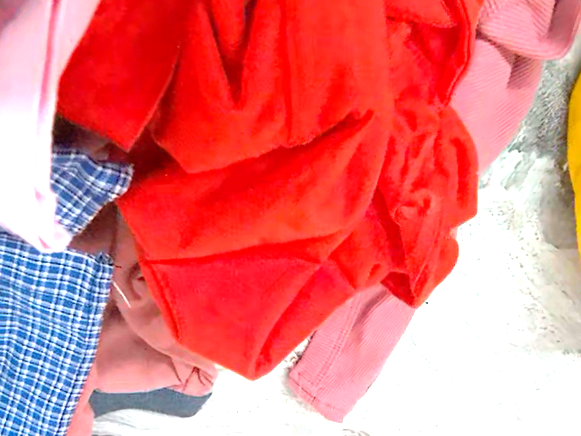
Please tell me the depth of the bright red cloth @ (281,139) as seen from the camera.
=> 19 centimeters from the camera.
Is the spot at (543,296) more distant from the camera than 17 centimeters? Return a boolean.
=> True
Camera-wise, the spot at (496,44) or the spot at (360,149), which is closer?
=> The spot at (360,149) is nearer.
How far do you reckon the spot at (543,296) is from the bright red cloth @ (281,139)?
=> Approximately 29 centimeters.
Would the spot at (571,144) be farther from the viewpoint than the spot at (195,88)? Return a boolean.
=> True
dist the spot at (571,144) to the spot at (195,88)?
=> ~23 centimeters
